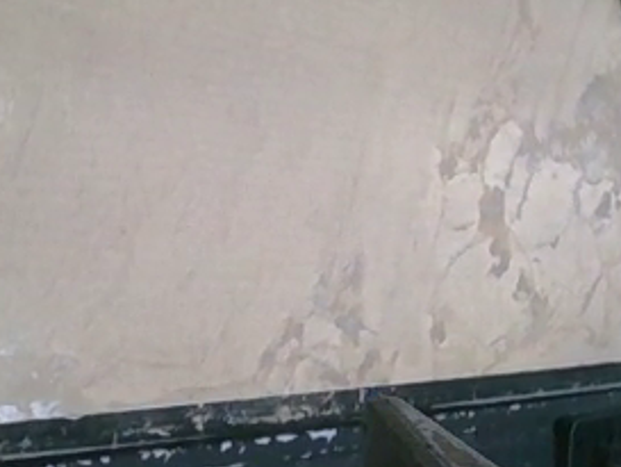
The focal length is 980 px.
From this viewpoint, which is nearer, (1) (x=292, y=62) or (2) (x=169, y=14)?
(2) (x=169, y=14)

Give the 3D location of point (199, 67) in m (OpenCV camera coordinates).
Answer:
(-0.043, -0.062, 0.366)

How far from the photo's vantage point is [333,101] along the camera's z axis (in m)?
0.426

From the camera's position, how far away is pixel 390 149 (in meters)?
0.457

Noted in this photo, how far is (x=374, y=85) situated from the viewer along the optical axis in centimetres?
44.7

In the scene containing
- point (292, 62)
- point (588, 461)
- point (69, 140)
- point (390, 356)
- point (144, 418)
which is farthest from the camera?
point (588, 461)

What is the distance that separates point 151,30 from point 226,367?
13.2 centimetres

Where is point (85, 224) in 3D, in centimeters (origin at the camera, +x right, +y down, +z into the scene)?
(-7.7, -0.3, 32.9)

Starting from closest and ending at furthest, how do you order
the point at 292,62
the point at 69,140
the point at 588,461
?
the point at 69,140
the point at 292,62
the point at 588,461

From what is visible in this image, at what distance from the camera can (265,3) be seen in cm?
39.2

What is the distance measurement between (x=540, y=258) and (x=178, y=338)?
26.8 cm

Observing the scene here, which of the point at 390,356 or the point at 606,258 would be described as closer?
the point at 390,356

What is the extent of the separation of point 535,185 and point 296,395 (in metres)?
0.214

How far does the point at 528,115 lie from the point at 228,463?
273 mm

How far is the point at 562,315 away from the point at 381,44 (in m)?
0.222

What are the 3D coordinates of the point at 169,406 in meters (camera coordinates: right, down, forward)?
(-0.053, 0.064, 0.361)

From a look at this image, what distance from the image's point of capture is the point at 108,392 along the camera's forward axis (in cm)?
33.8

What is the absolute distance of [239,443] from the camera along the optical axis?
1.267 ft

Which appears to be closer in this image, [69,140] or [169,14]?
[69,140]

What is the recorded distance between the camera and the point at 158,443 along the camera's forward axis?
355 mm

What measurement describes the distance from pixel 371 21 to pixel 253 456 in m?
0.196

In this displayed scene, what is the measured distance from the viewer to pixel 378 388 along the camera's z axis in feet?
1.502

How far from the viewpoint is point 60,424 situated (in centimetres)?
32.3
